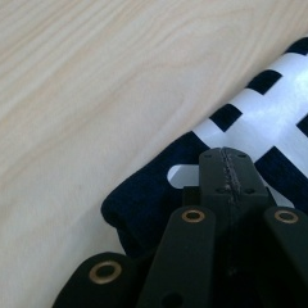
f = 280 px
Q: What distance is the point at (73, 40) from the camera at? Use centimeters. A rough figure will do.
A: About 15 cm
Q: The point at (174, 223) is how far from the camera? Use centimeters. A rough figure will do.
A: About 7 cm
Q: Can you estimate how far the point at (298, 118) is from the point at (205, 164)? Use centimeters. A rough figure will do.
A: About 5 cm
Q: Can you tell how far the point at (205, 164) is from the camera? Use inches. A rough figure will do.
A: About 4 in
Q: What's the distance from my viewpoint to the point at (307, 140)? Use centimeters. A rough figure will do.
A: About 10 cm
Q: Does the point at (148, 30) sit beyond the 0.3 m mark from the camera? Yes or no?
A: No
